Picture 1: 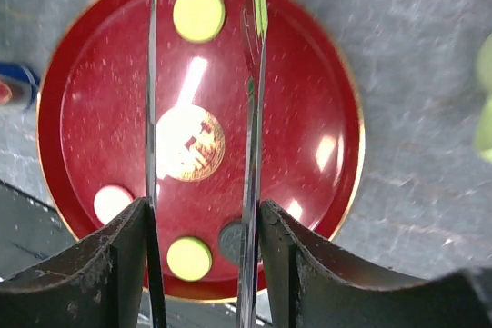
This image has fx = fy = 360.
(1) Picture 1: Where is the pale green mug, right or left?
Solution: right
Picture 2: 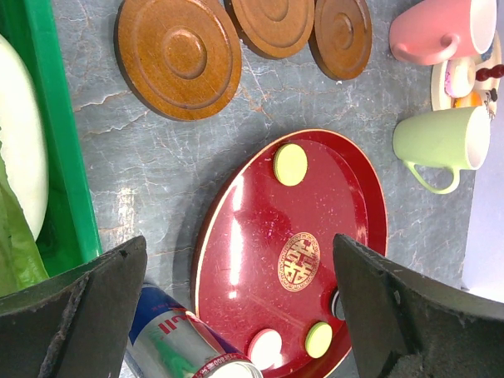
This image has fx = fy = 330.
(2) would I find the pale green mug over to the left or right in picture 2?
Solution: right
